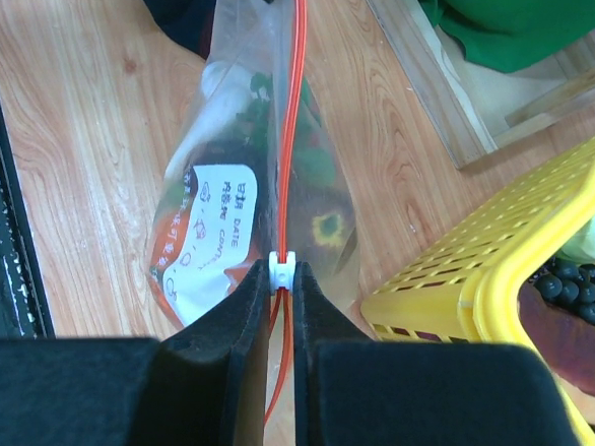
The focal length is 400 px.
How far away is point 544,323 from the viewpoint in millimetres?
298

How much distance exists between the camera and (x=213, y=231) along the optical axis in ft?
0.601

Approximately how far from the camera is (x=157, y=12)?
1.236 feet

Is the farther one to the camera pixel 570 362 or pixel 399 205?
pixel 399 205

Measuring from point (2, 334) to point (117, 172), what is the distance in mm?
162

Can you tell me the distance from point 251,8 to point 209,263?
0.415 feet

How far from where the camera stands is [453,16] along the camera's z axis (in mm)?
468

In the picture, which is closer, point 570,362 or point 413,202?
point 570,362

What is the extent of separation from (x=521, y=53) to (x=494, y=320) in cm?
44.4

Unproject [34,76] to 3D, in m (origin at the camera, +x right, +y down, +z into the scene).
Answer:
(-0.243, -0.135, 0.360)

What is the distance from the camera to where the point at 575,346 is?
1.014 ft

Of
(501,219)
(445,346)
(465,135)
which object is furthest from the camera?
(465,135)

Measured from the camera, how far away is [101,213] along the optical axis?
353 millimetres

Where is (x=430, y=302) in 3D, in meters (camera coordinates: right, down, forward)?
(0.081, 0.048, 0.240)

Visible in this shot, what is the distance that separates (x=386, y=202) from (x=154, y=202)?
0.769 feet

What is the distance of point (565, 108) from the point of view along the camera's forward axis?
16.55 inches

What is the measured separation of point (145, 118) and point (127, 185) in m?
0.068

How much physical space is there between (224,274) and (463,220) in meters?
0.329

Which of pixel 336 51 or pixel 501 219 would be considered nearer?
pixel 501 219

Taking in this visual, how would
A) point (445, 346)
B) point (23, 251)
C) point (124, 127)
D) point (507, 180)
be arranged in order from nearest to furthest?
point (445, 346), point (23, 251), point (124, 127), point (507, 180)

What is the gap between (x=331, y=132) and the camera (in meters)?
0.422

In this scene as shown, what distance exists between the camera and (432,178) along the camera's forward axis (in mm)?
442

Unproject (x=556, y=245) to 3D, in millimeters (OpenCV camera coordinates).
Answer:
(112, 10, 168)
